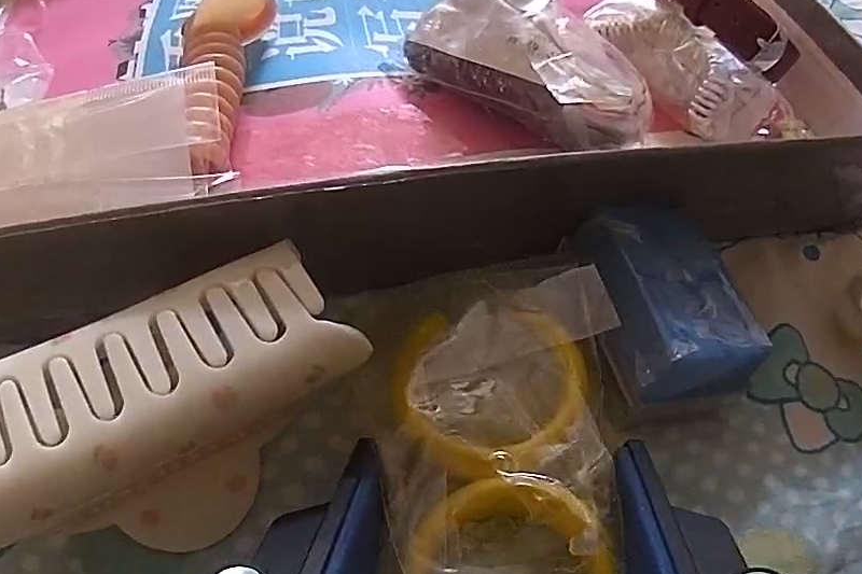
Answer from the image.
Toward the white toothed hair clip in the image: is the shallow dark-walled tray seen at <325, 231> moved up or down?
down
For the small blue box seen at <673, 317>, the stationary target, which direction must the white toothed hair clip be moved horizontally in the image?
right
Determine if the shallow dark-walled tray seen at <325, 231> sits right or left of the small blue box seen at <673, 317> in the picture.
left
